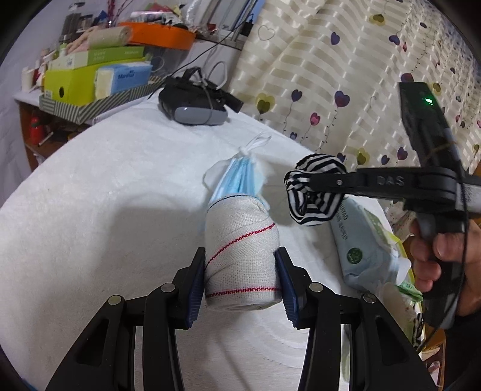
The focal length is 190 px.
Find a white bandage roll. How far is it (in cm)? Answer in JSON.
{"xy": [241, 277], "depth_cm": 8.8}
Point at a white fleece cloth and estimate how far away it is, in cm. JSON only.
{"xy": [109, 217], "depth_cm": 14.7}
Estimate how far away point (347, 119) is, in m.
0.554
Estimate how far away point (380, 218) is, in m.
0.433
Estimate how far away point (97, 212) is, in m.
0.143
